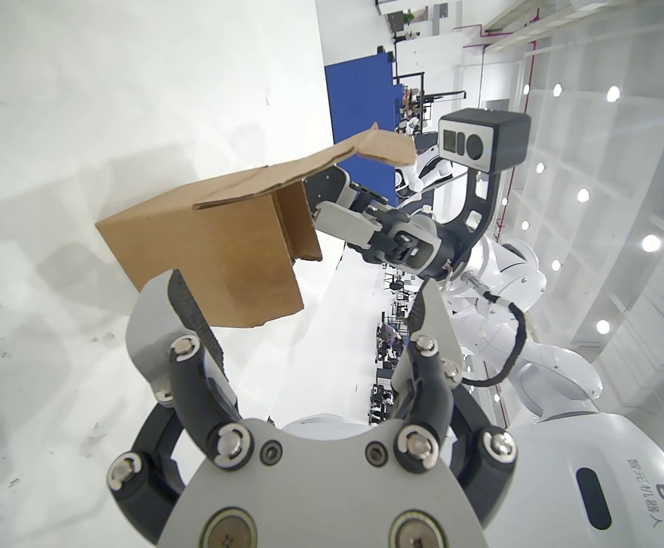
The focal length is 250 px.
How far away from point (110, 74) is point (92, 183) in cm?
7.2

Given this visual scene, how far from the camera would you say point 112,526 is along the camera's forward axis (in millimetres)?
143

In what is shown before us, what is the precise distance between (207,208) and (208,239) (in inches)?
0.67

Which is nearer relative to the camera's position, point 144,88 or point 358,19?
point 144,88

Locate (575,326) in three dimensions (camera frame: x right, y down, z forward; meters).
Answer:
(4.699, 0.856, 4.333)

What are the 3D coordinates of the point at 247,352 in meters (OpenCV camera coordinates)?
(-0.090, 0.085, 0.293)

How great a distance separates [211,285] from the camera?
0.477 ft

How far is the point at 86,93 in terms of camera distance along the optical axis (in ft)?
0.424

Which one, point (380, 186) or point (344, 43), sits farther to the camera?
point (344, 43)

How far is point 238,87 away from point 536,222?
6.983 m

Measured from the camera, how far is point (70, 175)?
0.415 ft

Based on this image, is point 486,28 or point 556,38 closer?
point 556,38

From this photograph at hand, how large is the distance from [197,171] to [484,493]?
0.863 ft

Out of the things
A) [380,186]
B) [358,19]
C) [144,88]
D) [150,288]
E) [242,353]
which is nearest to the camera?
[150,288]

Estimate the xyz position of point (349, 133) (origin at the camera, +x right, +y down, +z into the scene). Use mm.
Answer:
(100, -554, 923)

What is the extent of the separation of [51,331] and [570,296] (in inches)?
256.62

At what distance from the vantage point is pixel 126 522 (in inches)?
6.01

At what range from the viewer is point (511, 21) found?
14.559 ft

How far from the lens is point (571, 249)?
14.160 ft

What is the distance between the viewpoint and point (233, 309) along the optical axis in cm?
15.4

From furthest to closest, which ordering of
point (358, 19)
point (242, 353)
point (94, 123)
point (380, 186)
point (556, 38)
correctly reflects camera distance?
point (556, 38) > point (358, 19) > point (380, 186) > point (242, 353) > point (94, 123)

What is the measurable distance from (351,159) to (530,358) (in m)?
0.860

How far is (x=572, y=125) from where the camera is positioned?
404.9cm
